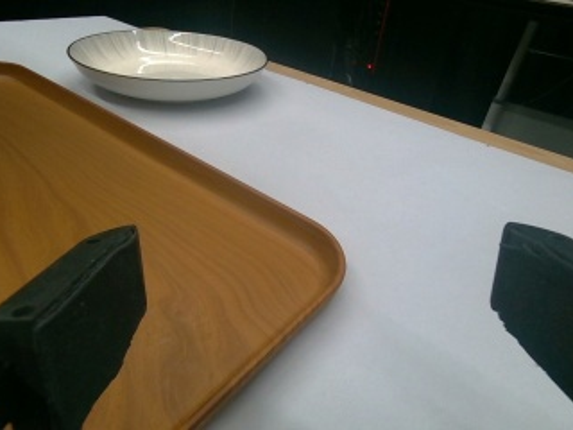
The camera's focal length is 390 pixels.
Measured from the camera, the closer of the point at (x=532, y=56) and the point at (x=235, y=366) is the point at (x=235, y=366).
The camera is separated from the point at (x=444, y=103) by 151.9 centimetres.
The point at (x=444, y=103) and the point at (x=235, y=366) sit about 159.9 centimetres from each other.
